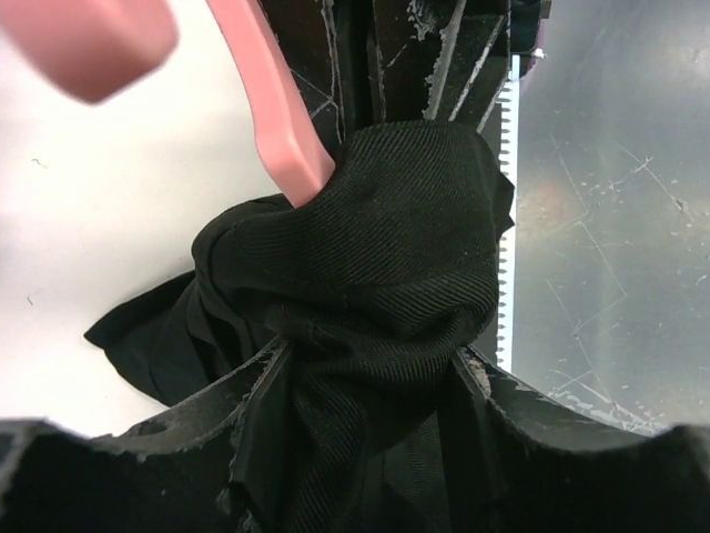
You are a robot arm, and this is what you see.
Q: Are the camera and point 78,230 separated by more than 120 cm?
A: No.
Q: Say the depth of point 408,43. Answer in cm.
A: 9.3 cm.
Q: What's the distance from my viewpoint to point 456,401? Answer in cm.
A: 9.2 cm.
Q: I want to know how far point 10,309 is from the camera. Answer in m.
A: 0.480 m.
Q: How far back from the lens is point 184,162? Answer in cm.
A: 48.4 cm.
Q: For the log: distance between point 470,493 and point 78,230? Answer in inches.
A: 21.0 in.
